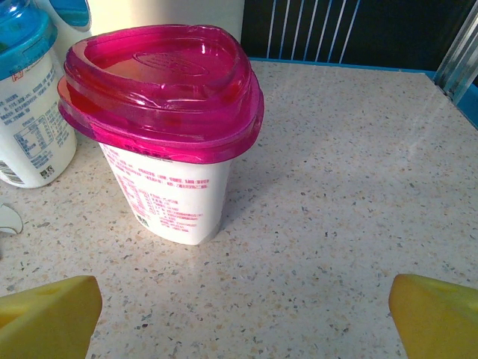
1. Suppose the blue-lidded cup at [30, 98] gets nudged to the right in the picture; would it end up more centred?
yes
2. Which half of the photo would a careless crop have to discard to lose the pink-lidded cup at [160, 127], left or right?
left
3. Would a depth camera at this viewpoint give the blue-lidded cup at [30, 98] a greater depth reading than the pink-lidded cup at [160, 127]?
yes
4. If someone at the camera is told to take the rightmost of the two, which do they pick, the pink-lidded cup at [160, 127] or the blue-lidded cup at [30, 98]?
the pink-lidded cup
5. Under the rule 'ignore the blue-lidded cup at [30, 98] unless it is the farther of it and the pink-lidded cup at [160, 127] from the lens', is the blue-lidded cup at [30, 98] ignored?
no
